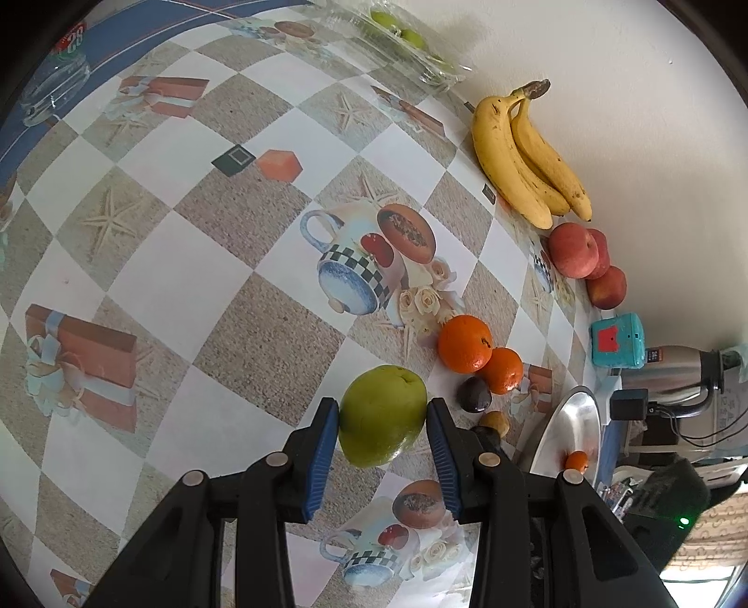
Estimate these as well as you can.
### Moving straight at a fixed speed, which of the dark fruit at pixel (473, 395) or the green fruit at pixel (383, 406) would take the camera fewer seconds to touch?
The green fruit

### A rope from the camera is just long enough to reach the green fruit at pixel (383, 406). Would it reach the dark fruit at pixel (473, 395) too?
No

